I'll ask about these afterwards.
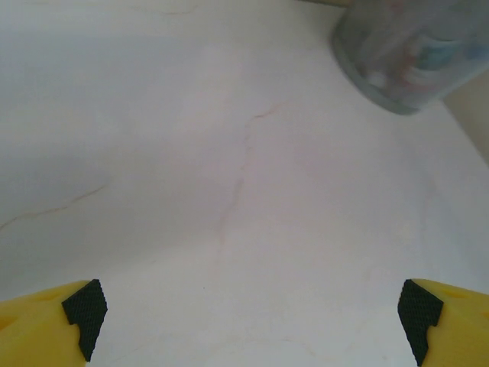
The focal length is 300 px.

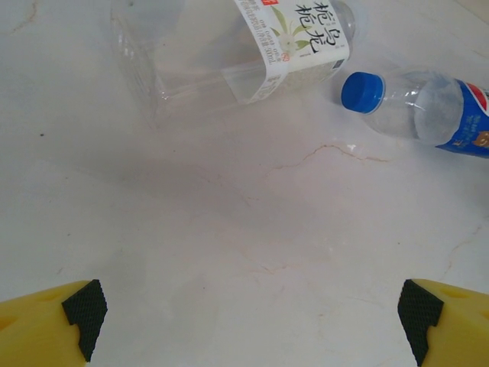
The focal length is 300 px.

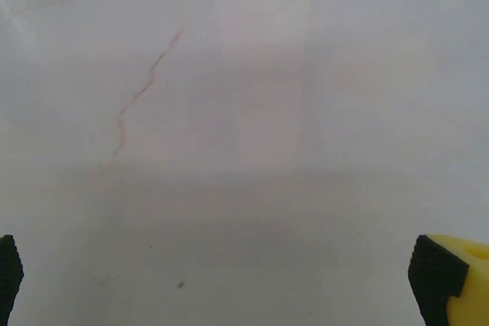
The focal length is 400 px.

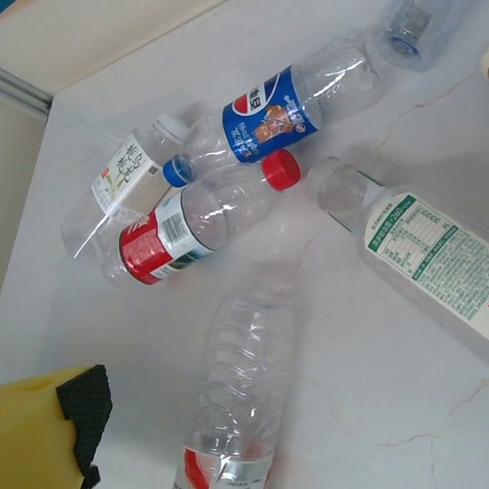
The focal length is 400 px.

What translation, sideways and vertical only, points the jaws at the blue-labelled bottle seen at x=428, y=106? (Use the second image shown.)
right: 14.5cm and up: 2.4cm
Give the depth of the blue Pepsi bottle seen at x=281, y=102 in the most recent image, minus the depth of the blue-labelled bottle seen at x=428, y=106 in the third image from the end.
9.0cm
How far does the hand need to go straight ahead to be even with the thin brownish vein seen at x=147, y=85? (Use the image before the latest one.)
13.5cm
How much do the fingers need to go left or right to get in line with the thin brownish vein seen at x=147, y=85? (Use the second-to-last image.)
left: 3.5cm
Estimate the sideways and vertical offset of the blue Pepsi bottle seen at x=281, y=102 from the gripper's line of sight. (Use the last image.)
left: 1.8cm and up: 2.9cm
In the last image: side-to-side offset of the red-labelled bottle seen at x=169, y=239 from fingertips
left: 12.0cm
